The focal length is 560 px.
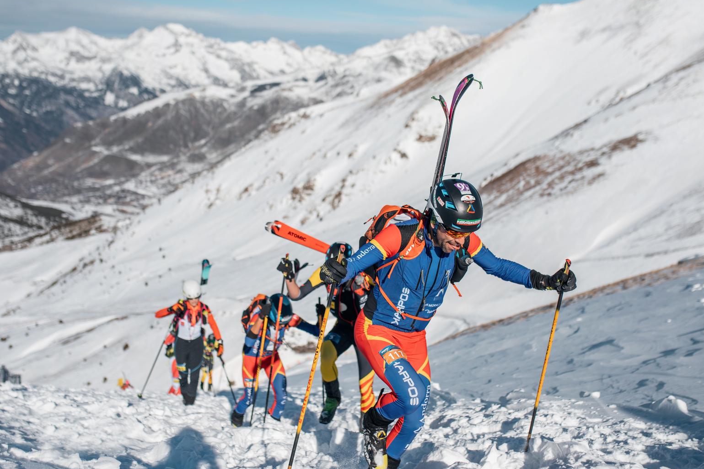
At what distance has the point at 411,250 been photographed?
6.13 m

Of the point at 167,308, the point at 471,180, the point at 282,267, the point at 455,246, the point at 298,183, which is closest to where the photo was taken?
the point at 455,246

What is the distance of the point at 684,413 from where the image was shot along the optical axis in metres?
6.41

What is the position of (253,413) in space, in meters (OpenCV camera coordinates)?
(-1.61, 2.90, 9.12)

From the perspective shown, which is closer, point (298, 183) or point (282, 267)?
point (282, 267)

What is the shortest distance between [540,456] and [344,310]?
3734 millimetres

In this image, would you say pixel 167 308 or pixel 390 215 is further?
pixel 167 308

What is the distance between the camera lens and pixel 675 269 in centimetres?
1389

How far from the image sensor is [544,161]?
27.0 metres

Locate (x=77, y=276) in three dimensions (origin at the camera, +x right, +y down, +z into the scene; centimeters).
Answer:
(-2476, 381, 5045)

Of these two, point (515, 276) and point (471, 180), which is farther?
point (471, 180)

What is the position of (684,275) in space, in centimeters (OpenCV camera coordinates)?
(759, 94, 1287)

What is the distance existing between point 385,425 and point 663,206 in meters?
16.6

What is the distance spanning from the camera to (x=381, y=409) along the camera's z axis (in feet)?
20.6

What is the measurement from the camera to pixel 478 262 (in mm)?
6508

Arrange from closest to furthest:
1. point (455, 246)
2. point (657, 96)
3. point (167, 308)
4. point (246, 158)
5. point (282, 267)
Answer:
point (455, 246), point (282, 267), point (167, 308), point (657, 96), point (246, 158)

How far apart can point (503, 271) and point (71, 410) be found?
658cm

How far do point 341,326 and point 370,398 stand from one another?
5.49 feet

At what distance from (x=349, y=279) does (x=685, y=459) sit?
3.66 metres

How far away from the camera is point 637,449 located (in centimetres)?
580

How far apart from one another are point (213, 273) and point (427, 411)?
27059 mm

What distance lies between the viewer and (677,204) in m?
18.7

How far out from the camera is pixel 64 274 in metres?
59.1
